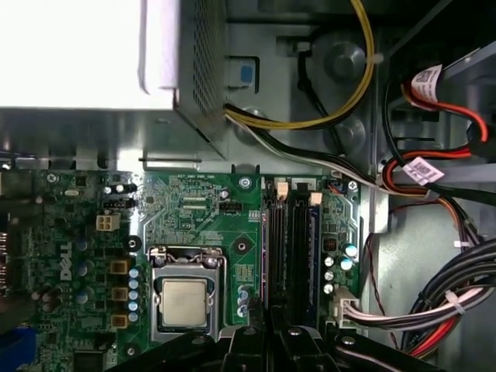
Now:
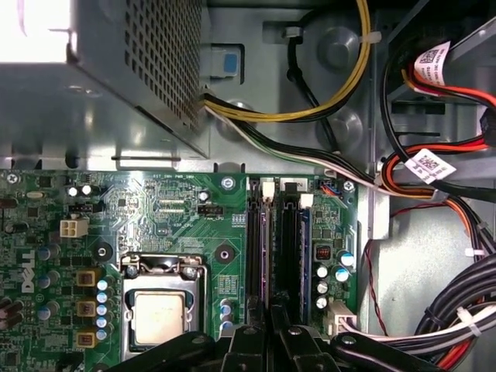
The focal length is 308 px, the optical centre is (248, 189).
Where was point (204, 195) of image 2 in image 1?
[225, 193]
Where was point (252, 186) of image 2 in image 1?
[267, 185]
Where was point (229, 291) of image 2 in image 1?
[246, 279]
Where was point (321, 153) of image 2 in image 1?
[328, 156]
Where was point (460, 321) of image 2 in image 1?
[448, 301]
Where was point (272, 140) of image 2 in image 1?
[285, 144]
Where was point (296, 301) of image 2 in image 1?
[305, 287]
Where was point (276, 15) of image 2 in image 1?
[288, 31]
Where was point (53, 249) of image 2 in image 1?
[88, 241]
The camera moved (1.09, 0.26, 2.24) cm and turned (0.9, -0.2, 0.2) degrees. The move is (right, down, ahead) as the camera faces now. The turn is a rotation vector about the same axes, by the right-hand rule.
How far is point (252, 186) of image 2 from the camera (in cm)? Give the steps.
In image 1: (267, 185)
Lens distortion: small
With the camera's turn undone = (267, 185) rotated by (-0.9, 0.2, -0.2) degrees = (268, 190)
Shift in x = 268 - 252 = 16 px
Pixels from centre = 268 - 248 = 20 px
Depth = (focal length · move right - pixels from centre · move ahead) / shift = (308 · 1.09 - 20 · 2.24) / 16 = (335.72 - 44.8) / 16 = 290.92 / 16 = 18.2 cm
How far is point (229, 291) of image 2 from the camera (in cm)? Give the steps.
In image 1: (246, 279)
Lens distortion: small
With the camera's turn undone = (246, 279) rotated by (-0.9, 0.2, -0.2) degrees = (247, 284)
Shift in x = 247 - 229 = 18 px
Pixels from centre = 247 - 248 = -1 px
Depth = (focal length · move right - pixels from centre · move ahead) / shift = (308 · 1.09 - (-1) · 2.24) / 18 = (335.72 - (-2.24)) / 18 = 337.96 / 18 = 18.8 cm
